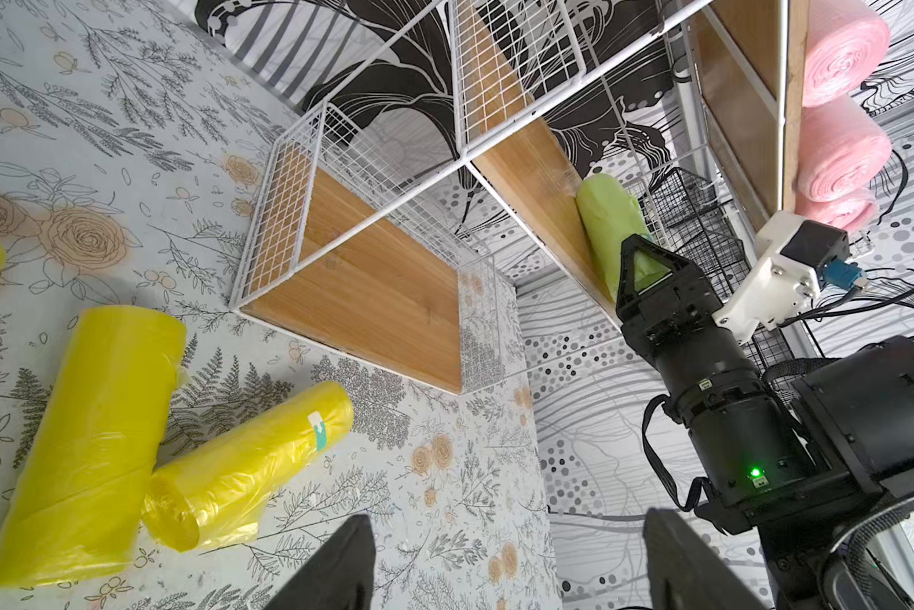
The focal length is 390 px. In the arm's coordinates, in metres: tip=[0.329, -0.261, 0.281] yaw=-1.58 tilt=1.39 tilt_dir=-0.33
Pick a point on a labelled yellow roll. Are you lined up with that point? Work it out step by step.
Labelled yellow roll: pixel (211, 490)
Spot straight below the gripper: (46, 607)
Gap right in the image ~ 0.028 m
Gap up in the image ~ 0.053 m
Image right, in the arm's axes = (cos(yaw), sin(yaw)) = (cos(-1.58), sin(-1.58)) = (-0.009, -1.000)
Image up, in the arm's axes = (-sin(yaw), cos(yaw)) = (1.000, -0.009)
Move = gap right * image right + gap up * image up = 0.028 * (-0.009, -1.000) + 0.053 * (1.000, -0.009) = (0.053, -0.028) m
Target = tip + move = (0.329, -0.261) + (0.053, -0.028) = (0.382, -0.289) m
Length of the move = sqrt(0.053**2 + (-0.028)**2) = 0.060 m
Lined up (within 0.02 m)? 0.060 >= 0.02, so no
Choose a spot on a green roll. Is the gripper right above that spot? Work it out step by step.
Green roll: pixel (609, 207)
Spot straight below the gripper: (46, 607)
Gap right in the image ~ 0.167 m
Gap up in the image ~ 0.313 m
Image right, in the arm's axes = (cos(yaw), sin(yaw)) = (cos(-1.58), sin(-1.58)) = (-0.009, -1.000)
Image up, in the arm's axes = (-sin(yaw), cos(yaw)) = (1.000, -0.009)
Move = gap right * image right + gap up * image up = 0.167 * (-0.009, -1.000) + 0.313 * (1.000, -0.009) = (0.311, -0.170) m
Target = tip + move = (0.329, -0.261) + (0.311, -0.170) = (0.640, -0.431) m
Length of the move = sqrt(0.311**2 + (-0.170)**2) = 0.354 m
Lined up (within 0.02 m)? 0.354 >= 0.02, so no
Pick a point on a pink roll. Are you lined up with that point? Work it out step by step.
Pink roll: pixel (844, 145)
Spot straight below the gripper: (46, 607)
Gap right in the image ~ 0.123 m
Gap up in the image ~ 0.211 m
Image right, in the arm's axes = (cos(yaw), sin(yaw)) = (cos(-1.58), sin(-1.58)) = (-0.009, -1.000)
Image up, in the arm's axes = (-sin(yaw), cos(yaw)) = (1.000, -0.009)
Move = gap right * image right + gap up * image up = 0.123 * (-0.009, -1.000) + 0.211 * (1.000, -0.009) = (0.210, -0.125) m
Target = tip + move = (0.329, -0.261) + (0.210, -0.125) = (0.539, -0.386) m
Length of the move = sqrt(0.210**2 + (-0.125)**2) = 0.244 m
Lined up (within 0.02 m)? 0.244 >= 0.02, so no
